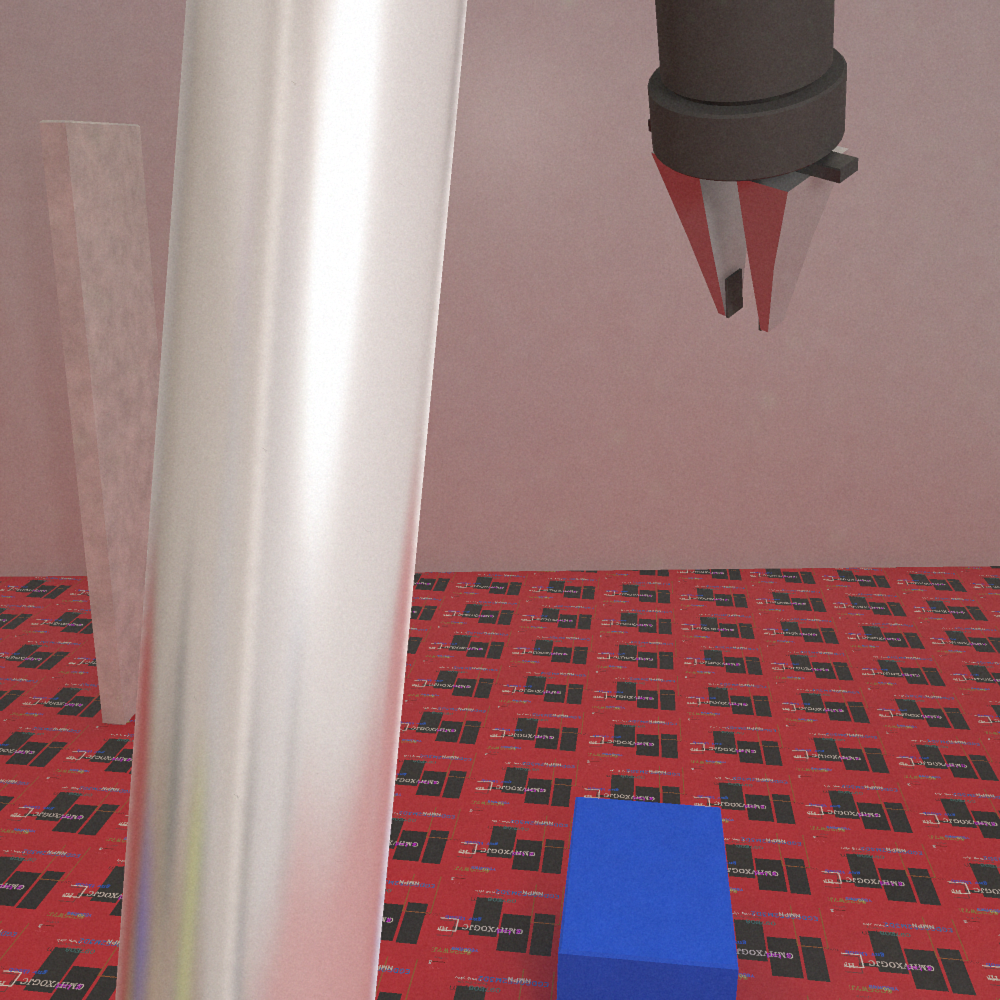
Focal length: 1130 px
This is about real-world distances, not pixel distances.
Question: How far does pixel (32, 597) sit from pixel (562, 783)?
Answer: around 1.70 m

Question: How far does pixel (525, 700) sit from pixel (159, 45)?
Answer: around 1.88 m

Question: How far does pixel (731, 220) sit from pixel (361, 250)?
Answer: around 0.36 m

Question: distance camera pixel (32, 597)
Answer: around 3.13 m

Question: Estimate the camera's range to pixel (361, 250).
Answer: around 0.16 m

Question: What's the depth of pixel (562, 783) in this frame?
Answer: around 2.23 m

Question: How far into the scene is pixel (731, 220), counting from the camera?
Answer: around 0.49 m

